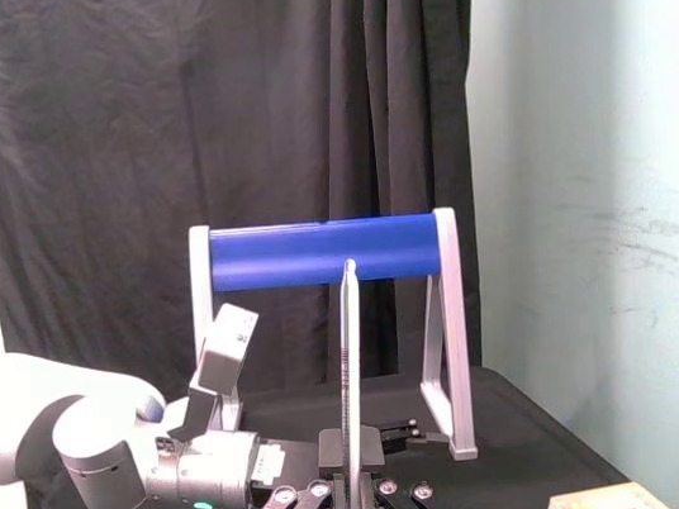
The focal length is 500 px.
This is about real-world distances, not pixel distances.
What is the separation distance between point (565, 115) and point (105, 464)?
96.3 centimetres

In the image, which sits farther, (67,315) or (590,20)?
(67,315)

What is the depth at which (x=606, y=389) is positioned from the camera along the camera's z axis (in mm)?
946

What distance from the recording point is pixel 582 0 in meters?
0.899

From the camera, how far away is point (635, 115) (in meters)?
0.808

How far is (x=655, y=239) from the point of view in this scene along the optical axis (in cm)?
79.7

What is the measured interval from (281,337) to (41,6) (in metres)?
1.024

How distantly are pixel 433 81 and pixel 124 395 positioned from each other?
0.718 m

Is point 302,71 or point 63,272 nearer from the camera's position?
point 302,71

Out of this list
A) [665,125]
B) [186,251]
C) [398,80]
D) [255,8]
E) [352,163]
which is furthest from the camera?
[186,251]

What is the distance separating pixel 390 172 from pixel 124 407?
25.64 inches

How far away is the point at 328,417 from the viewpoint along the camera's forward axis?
669mm

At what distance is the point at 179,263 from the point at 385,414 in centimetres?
80.3

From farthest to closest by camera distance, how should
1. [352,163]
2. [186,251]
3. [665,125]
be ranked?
[186,251]
[352,163]
[665,125]

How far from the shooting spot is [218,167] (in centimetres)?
122.2

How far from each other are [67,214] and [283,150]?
62.2 cm

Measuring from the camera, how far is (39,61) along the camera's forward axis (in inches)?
49.05

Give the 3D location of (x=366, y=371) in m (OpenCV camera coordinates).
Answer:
(0.060, 0.265, 1.126)

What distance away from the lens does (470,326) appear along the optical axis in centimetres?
93.8

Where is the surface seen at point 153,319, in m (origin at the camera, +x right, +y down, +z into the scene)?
(-0.499, 0.176, 1.317)

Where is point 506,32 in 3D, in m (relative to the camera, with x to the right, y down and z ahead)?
(0.375, -0.501, 1.144)

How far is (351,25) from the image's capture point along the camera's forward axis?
3.351 feet

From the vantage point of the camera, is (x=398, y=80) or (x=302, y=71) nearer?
(x=398, y=80)
